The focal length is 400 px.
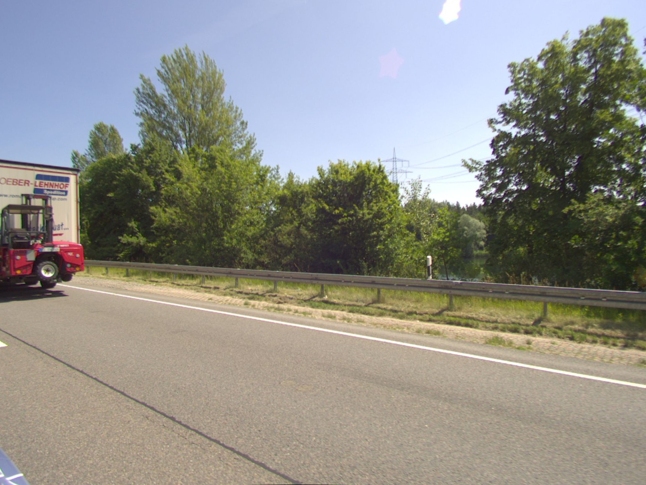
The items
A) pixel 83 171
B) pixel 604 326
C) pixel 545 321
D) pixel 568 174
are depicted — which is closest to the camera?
pixel 604 326

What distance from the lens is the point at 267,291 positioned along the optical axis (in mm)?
13598

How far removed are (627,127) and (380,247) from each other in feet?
30.7

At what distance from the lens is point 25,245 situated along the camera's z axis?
9.83 meters

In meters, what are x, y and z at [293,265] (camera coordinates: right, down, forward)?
(-1.38, 1.05, 18.99)

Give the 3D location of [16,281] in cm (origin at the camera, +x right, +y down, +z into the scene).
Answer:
(-791, 97, 997)

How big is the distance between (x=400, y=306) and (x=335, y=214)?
690cm

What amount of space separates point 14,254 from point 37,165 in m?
2.40

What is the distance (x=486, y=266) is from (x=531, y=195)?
9.38 ft

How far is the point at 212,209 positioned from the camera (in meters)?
25.6

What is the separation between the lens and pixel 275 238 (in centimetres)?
2090

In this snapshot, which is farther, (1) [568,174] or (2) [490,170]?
(2) [490,170]

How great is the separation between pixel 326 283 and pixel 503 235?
25.9 ft

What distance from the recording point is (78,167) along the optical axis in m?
11.5

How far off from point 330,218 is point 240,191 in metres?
6.33

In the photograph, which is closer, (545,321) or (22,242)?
(545,321)

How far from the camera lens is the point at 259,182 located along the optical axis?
78.3ft

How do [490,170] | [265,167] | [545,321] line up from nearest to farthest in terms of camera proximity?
[545,321] → [490,170] → [265,167]

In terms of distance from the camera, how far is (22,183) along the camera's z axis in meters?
10.4

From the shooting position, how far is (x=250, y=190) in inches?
830

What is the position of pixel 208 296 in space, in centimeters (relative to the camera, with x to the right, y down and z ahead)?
(-394, 179, 1373)

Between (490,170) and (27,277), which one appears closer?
(27,277)

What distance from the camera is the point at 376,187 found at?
18.1 metres
